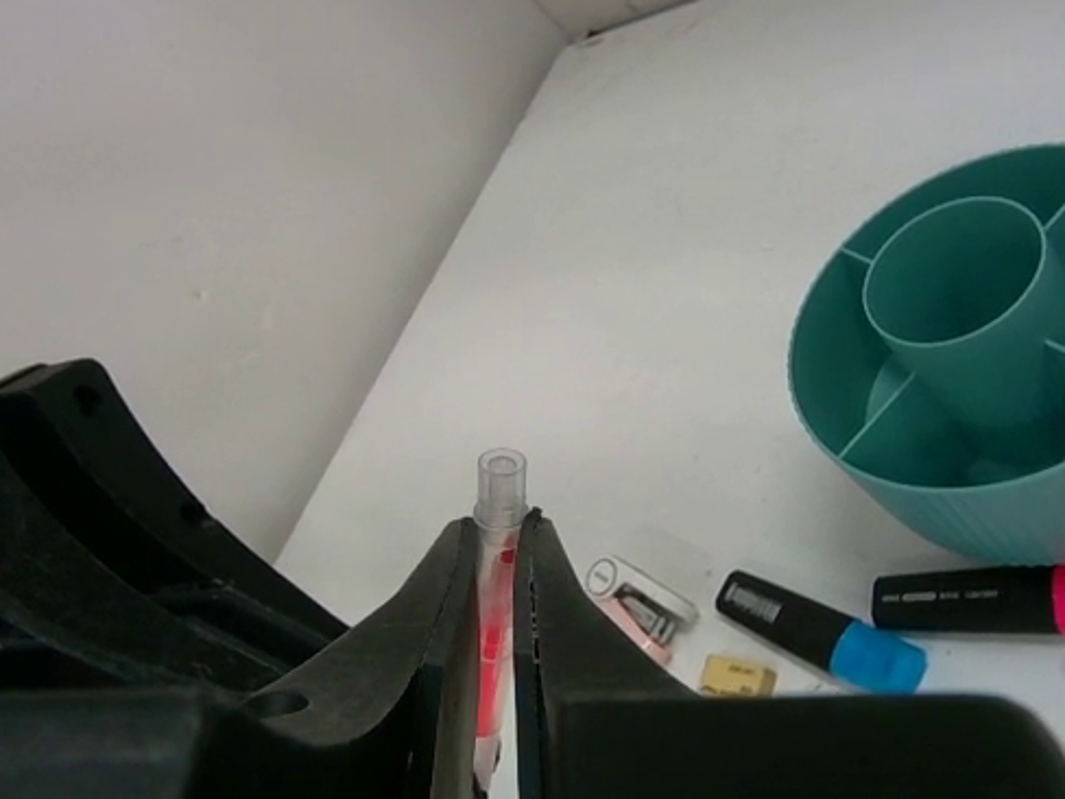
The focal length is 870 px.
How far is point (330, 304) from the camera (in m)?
0.823
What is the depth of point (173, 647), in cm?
15.8
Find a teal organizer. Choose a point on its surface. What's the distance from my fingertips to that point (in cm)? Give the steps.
Where the fingertips would meet: at (504, 541), depth ≈ 14.9 cm
Teal organizer: at (1007, 359), depth ≈ 28.5 cm
Forward = object depth - fingertip depth = 28.5 - 14.9 = 13.6 cm
Right of the fingertips ≈ 16.2 cm
Down from the fingertips ≈ -4.3 cm
Straight-line distance = √(forward² + right² + down²) = √(13.6² + 16.2² + (-4.3)²) = 21.6 cm
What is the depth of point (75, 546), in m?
0.158
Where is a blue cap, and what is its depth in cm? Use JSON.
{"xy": [876, 662], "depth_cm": 35.2}
